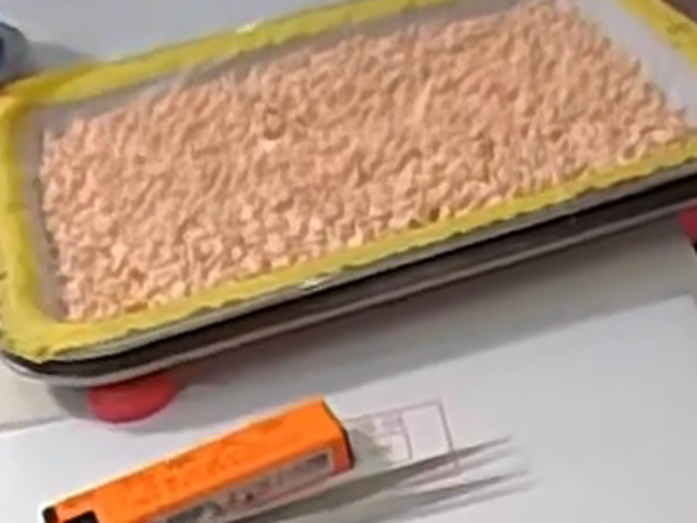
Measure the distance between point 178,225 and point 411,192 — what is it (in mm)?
77

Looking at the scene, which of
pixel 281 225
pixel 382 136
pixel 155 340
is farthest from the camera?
pixel 382 136

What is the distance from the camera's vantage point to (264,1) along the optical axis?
744 millimetres

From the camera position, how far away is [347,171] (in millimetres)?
488

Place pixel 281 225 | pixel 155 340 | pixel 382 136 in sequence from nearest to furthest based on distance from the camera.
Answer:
pixel 155 340
pixel 281 225
pixel 382 136

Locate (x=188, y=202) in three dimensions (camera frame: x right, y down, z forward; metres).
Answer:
(-0.054, -0.020, 0.482)

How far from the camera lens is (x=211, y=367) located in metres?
0.43

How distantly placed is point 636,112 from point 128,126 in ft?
0.62

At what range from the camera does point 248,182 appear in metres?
0.49

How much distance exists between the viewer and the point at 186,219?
0.47 meters

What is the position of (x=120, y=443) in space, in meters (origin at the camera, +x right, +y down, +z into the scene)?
(-0.067, 0.054, 0.422)

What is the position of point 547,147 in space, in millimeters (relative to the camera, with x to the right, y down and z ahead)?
(67, -39, 474)

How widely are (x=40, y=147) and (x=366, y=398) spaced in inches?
7.29

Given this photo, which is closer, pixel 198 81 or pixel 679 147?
pixel 679 147

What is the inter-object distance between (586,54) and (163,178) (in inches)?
6.36

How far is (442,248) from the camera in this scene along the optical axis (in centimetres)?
42.8

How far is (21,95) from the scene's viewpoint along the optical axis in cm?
54.6

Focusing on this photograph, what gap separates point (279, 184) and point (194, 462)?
5.16 inches

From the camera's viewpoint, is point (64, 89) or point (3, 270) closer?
point (3, 270)

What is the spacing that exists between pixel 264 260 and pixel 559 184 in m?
0.10

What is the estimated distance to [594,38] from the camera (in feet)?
1.76

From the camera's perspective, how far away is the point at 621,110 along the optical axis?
1.592ft
